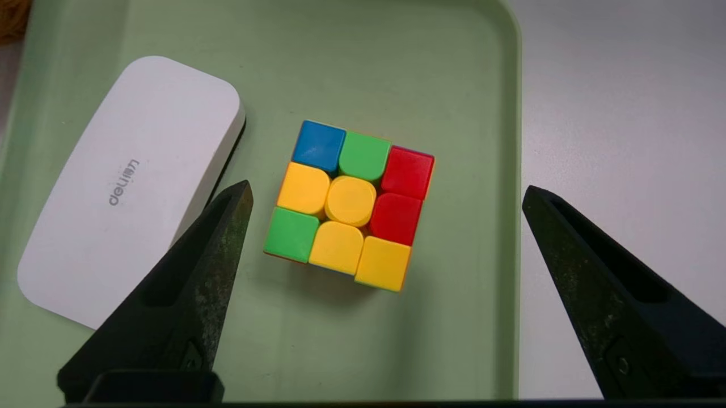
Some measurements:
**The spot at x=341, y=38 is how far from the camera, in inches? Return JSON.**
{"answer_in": 8.3}

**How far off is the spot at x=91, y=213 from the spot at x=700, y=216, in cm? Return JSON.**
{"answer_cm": 31.3}

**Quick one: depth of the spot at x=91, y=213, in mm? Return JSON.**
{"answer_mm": 163}

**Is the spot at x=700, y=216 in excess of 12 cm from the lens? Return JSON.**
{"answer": true}

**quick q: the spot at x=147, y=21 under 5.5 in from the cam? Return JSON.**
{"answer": false}

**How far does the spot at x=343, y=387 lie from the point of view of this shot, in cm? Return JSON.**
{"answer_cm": 18.5}

